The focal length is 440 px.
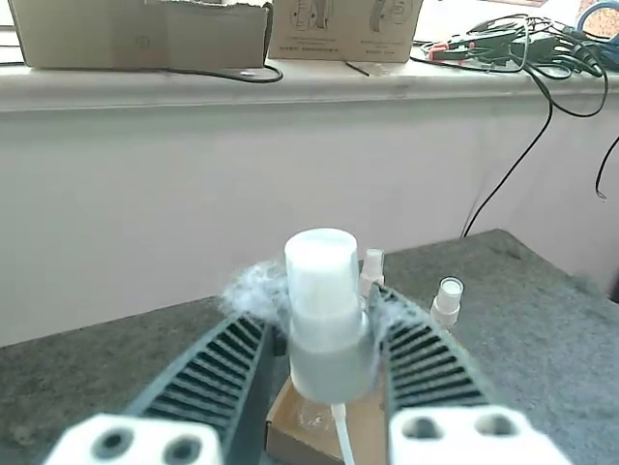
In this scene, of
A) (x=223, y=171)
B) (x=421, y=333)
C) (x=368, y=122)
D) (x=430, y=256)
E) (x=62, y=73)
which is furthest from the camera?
(x=430, y=256)

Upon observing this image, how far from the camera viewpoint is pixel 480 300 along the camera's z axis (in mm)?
602

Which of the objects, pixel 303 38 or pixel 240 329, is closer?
pixel 240 329

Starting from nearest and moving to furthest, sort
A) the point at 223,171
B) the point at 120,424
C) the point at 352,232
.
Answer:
1. the point at 120,424
2. the point at 223,171
3. the point at 352,232

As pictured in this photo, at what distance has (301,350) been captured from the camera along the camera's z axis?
0.385 ft

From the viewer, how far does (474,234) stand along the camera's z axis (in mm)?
762

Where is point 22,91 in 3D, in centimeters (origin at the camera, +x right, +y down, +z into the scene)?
(-21.3, -10.3, 32.5)

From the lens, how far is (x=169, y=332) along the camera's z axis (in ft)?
1.608

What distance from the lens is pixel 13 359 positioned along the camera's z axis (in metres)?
0.430

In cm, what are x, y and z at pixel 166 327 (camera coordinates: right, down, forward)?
(-16.1, 11.0, 49.6)

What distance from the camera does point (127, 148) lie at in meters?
0.401

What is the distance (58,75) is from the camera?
13.10 inches

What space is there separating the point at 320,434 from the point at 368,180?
31.6cm

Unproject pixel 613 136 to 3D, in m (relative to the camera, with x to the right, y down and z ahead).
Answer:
(0.554, -0.172, 0.797)

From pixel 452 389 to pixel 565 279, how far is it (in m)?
0.698

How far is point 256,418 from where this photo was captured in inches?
3.89

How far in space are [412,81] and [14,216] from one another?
0.421 meters

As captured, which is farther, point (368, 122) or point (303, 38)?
point (368, 122)

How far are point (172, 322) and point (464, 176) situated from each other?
471 mm

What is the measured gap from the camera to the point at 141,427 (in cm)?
7.7

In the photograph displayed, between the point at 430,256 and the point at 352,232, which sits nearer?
the point at 352,232

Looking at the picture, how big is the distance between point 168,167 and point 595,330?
22.18 inches

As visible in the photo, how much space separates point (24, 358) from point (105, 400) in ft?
0.336
